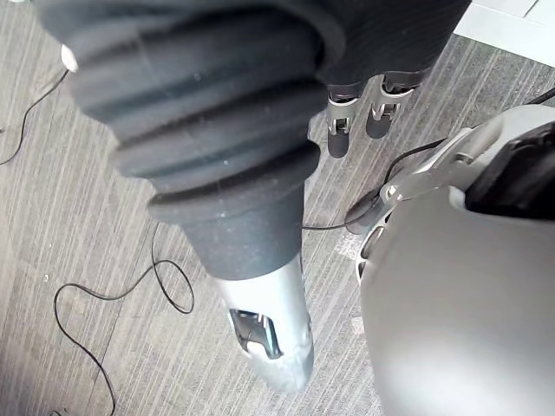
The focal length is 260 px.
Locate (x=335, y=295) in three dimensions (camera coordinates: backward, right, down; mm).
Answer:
(-659, 161, 193)

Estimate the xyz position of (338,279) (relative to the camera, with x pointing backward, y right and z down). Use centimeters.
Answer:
(-65.3, 16.8, 15.0)

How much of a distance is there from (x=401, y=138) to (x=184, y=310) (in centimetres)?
73.7

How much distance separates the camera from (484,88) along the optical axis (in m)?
0.522

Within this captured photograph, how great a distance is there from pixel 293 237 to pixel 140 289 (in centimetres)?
87.7

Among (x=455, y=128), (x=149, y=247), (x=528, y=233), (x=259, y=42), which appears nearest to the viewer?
(x=259, y=42)

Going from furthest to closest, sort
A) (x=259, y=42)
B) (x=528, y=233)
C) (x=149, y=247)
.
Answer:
(x=149, y=247), (x=528, y=233), (x=259, y=42)

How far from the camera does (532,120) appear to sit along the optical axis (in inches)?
3.97

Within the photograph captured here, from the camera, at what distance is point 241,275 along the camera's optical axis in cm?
6.1

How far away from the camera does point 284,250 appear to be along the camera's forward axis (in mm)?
68

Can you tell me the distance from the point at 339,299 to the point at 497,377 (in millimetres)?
631

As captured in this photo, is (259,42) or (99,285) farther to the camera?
(99,285)

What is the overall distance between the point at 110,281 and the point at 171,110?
0.962m

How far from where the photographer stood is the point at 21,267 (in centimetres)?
94.1

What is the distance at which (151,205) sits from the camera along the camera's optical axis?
0.056m

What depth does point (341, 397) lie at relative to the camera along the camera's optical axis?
68.0 cm

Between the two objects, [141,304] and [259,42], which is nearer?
[259,42]

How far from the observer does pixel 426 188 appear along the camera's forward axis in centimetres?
13.0

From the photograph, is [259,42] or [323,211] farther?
[323,211]

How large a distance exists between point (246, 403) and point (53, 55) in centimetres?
123.7

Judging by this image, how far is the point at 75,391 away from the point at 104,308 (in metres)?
0.365

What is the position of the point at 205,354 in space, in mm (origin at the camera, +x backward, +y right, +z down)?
(-776, -194, 402)

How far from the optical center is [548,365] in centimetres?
5.4
